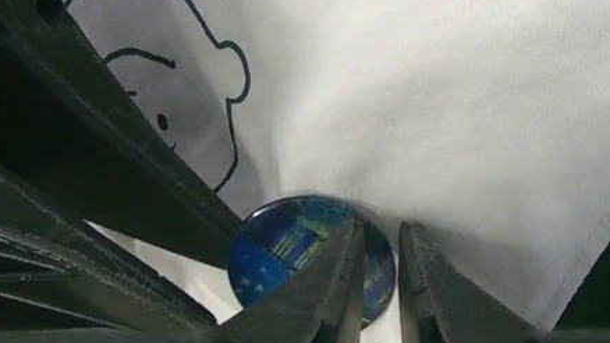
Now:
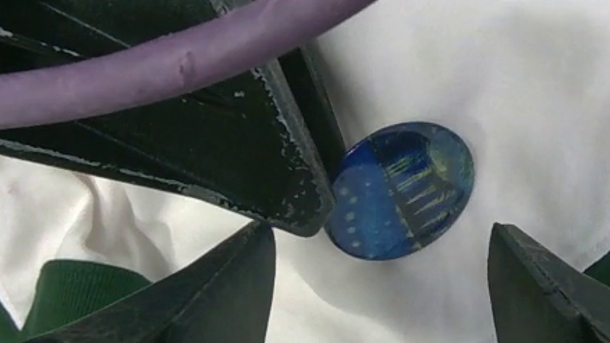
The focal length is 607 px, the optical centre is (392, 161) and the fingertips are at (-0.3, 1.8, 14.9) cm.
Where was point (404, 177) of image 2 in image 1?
[297, 256]
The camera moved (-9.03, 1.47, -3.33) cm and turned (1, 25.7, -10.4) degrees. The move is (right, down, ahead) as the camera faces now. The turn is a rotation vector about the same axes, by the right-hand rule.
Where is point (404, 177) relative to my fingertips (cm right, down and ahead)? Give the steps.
Same point in image 1: (297, 256)
Lens distortion: small
With the camera's turn undone = (297, 256) rotated by (-1, -25.7, 10.4) degrees = (-48, 237)
Disparity in x = -48 - 404 = -452 px
Pixels from centre = -48 - 392 = -440 px
Depth = (focal length * move right - pixels from centre * move ahead) / disparity = (607 * (-9.03) - (-440) * (-3.33)) / (-452) = (-5481.21 - 1465.2) / (-452) = -6946.41 / (-452) = 15.4 cm
Right of the camera = (x - centre x) * depth / focal length = (404 - 392) * 15.4 / 607 = 0.3 cm
Down from the camera = (y - centre y) * depth / focal length = (177 - 161) * 15.4 / 607 = 0.4 cm
Offset = (right, down, depth) - fingertips = (0.3, 0.4, 15.4) - (-0.3, 1.8, 14.9) = (0.6, -1.4, 0.5) cm
Between the fingers? maybe
